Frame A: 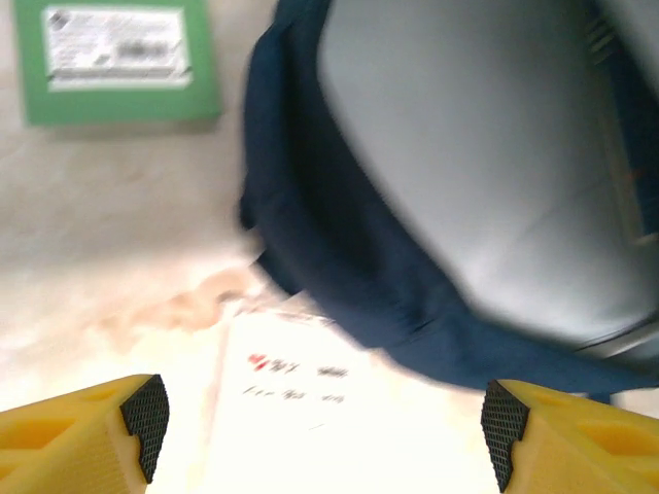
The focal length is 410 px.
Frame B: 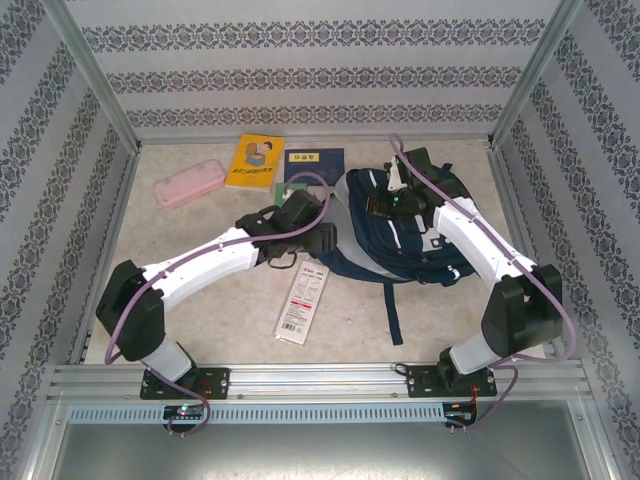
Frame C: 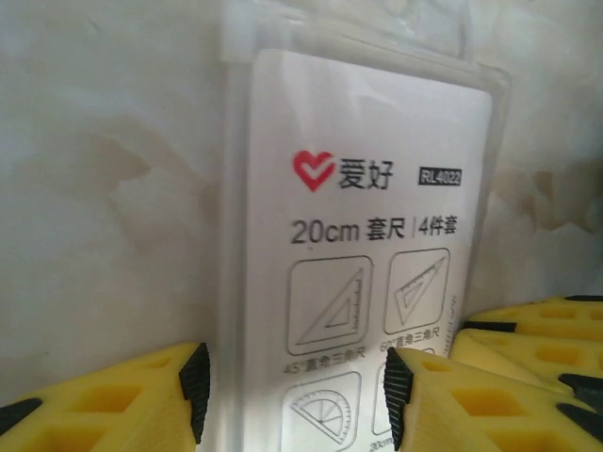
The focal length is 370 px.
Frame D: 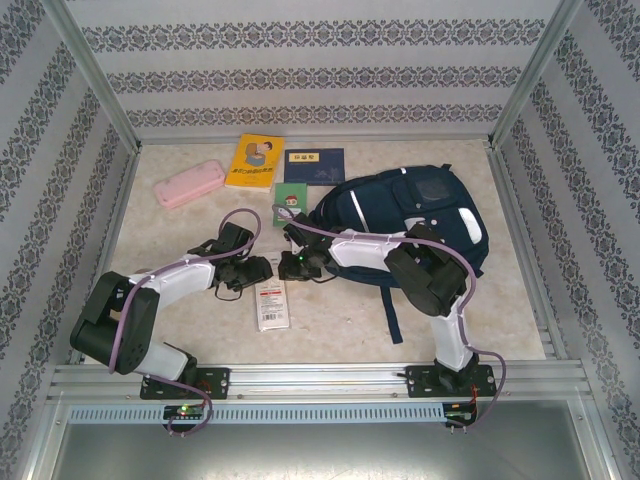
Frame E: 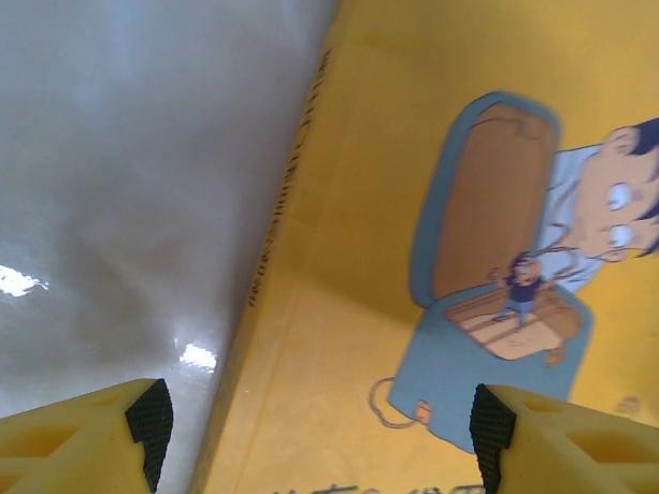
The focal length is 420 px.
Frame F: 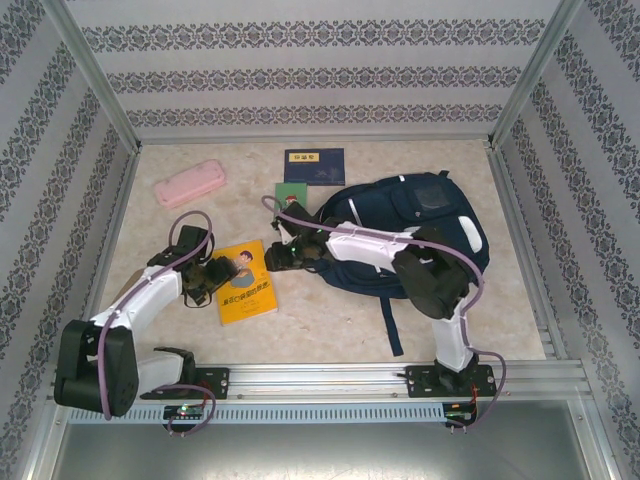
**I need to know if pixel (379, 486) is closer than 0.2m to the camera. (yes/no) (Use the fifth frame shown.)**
yes

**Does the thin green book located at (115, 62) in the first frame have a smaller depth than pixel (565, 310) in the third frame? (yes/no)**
no

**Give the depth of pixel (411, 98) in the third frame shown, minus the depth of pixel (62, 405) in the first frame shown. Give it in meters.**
0.024m

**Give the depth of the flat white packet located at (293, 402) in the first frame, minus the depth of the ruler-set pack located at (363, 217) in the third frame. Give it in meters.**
0.118m

